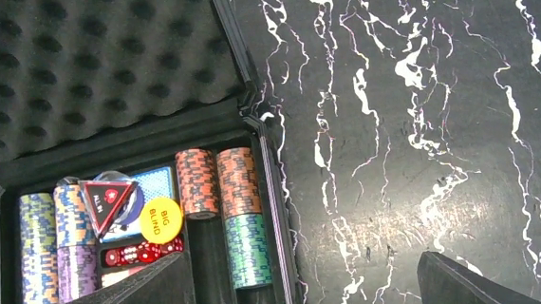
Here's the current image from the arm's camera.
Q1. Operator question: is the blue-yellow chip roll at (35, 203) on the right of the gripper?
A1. no

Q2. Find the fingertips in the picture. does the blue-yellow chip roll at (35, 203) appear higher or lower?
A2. higher

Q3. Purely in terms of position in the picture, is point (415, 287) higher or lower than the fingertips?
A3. lower

